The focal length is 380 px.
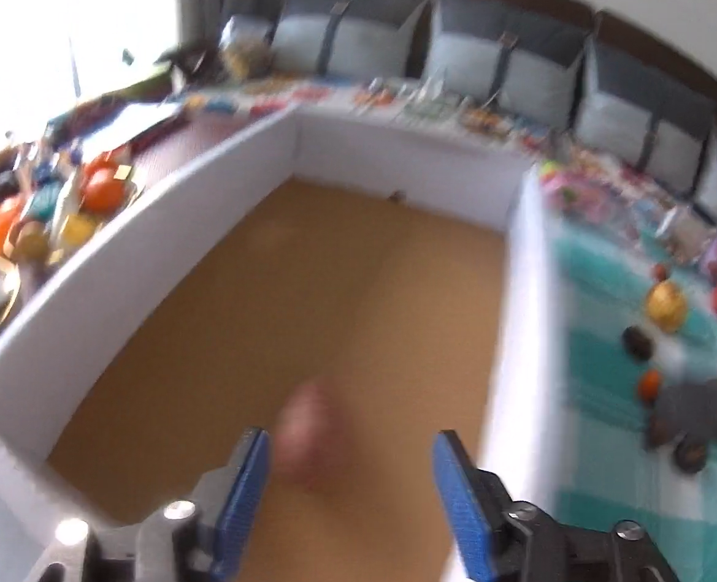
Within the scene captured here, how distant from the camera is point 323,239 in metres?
0.394

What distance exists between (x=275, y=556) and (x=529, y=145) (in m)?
1.097

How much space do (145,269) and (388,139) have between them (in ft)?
0.970

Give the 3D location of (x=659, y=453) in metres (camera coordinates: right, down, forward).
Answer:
(0.284, 0.139, 0.245)

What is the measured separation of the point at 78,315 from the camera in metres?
0.217

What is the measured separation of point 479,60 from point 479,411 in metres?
1.246

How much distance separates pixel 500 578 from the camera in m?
0.056

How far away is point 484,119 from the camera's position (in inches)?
41.49

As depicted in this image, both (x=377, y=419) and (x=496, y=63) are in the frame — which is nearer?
(x=377, y=419)

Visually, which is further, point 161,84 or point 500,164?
point 161,84

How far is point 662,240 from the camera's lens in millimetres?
504

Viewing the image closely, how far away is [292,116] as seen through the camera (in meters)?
0.424

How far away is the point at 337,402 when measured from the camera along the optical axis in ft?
0.859

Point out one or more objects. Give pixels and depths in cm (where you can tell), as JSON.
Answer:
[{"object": "blurred sweet potato", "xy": [314, 443], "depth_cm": 21.1}, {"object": "yellow fruit", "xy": [667, 307], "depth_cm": 34.2}, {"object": "white box", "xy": [513, 327]}, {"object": "small orange", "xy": [648, 386], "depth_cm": 27.7}, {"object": "teal checked cloth", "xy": [599, 486], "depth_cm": 22.5}]

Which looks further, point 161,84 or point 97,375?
point 161,84

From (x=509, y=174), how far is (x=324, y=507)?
37.7 centimetres

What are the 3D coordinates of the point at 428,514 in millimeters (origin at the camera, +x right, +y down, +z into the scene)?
(46, 141, 208)

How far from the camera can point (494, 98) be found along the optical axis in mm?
1134
